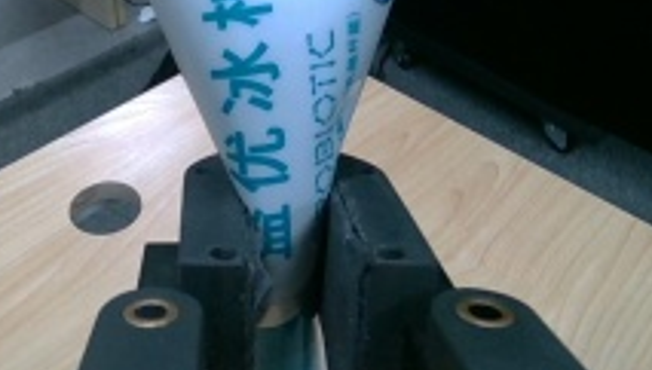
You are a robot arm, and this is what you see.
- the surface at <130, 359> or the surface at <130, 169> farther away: The surface at <130, 169>.
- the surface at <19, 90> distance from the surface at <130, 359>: 163.1 centimeters.
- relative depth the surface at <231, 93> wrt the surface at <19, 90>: -142.6 centimeters.
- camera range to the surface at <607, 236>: 46.2 centimeters.
